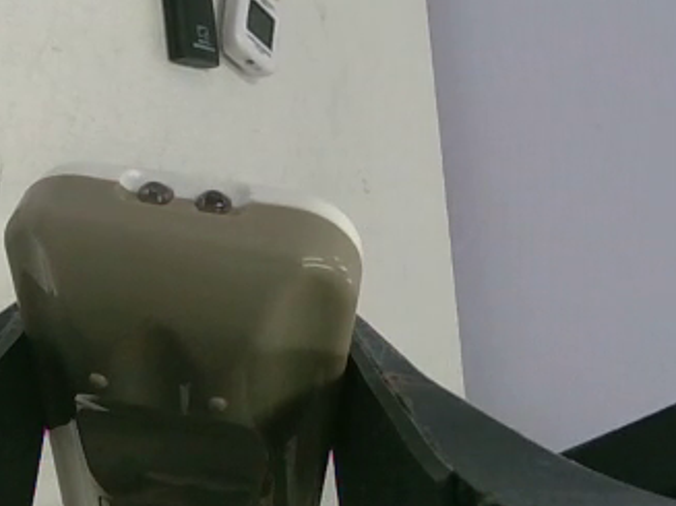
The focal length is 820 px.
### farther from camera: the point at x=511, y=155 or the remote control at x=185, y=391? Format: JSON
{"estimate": "point at x=511, y=155"}

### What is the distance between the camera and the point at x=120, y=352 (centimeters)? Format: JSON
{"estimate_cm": 11.4}

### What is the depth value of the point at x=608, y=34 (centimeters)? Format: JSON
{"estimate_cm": 80.5}

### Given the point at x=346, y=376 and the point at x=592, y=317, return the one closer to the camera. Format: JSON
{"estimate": "point at x=346, y=376"}

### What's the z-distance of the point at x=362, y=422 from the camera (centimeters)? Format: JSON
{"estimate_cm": 11.2}

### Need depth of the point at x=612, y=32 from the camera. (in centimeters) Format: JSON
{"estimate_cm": 80.4}

